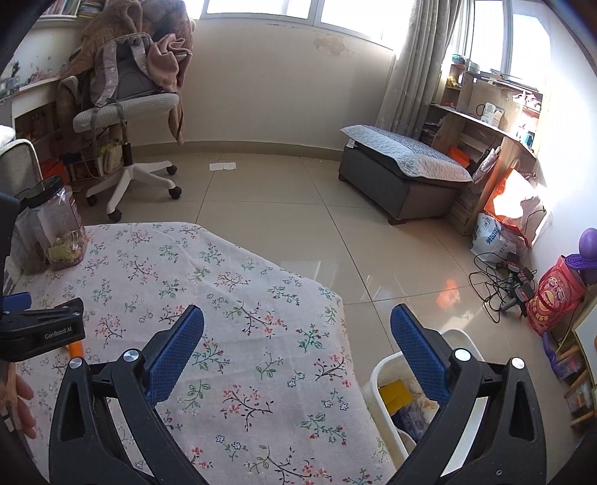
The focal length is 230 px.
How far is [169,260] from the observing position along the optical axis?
342 millimetres

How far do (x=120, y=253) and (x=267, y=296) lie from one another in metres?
0.286

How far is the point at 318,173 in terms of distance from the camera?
144.7cm

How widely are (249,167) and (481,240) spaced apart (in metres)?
1.448

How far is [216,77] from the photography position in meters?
1.201

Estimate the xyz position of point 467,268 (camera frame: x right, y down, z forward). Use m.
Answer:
(0.824, 0.121, 0.898)

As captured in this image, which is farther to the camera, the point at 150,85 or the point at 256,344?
the point at 150,85

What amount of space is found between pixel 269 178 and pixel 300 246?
1.981 ft

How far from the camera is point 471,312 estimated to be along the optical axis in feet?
2.241

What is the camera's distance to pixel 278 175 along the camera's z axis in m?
1.330

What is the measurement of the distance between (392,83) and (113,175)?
1.764 meters

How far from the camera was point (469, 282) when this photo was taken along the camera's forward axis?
81.7 cm

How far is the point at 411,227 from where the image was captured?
109.9cm

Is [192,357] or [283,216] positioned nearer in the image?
[192,357]

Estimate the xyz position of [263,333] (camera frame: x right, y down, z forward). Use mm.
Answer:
(-44, 112, 271)

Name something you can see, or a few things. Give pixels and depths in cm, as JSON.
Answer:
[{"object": "swivel chair", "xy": [127, 111], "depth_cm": 55.2}, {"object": "white trash bin", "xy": [381, 369], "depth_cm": 25.5}, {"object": "paper scrap", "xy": [222, 166], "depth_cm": 131.9}, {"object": "grey ottoman", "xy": [402, 175], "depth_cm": 93.2}]

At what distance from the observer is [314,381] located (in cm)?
22.4

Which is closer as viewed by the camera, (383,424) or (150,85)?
(383,424)
